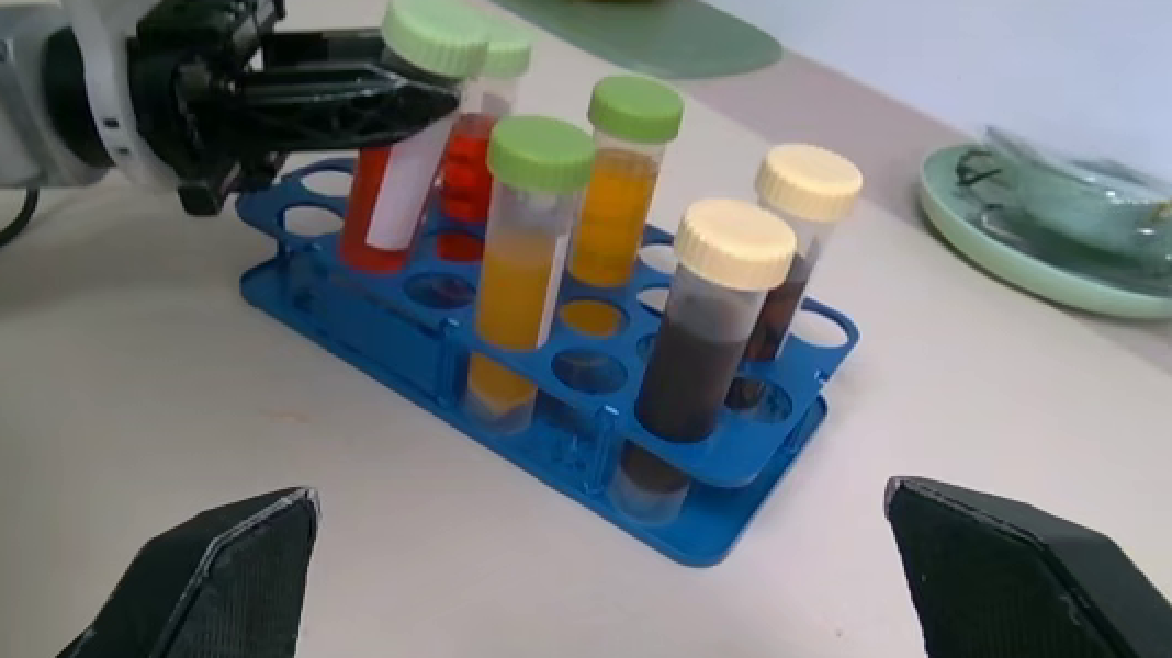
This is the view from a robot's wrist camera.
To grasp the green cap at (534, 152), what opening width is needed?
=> 34 millimetres
